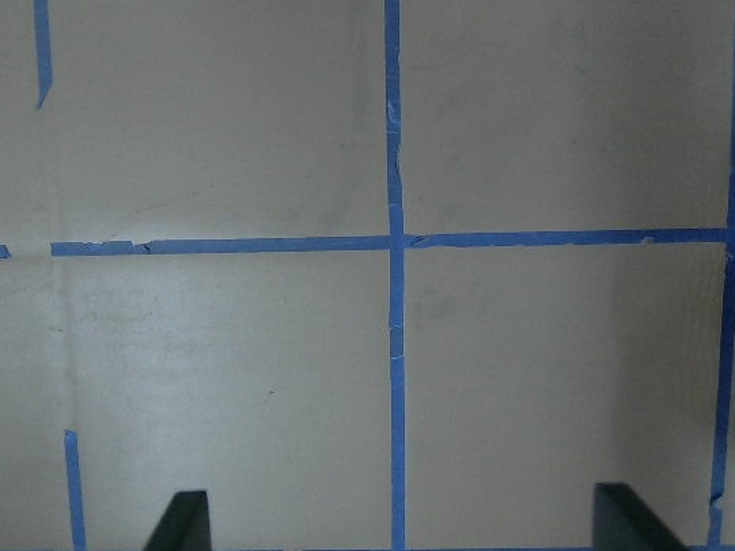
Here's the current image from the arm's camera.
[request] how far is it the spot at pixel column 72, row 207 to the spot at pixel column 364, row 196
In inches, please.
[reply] Best guess: 8.3 inches.
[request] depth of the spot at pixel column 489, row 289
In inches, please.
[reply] The camera is 18.1 inches from the spot at pixel column 489, row 289.
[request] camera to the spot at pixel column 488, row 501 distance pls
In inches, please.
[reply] 19.0 inches or so.
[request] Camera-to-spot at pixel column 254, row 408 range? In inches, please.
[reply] That's 18.6 inches.
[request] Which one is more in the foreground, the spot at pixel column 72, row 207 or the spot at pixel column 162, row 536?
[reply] The spot at pixel column 162, row 536, I think.
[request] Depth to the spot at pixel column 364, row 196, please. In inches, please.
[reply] 17.7 inches.
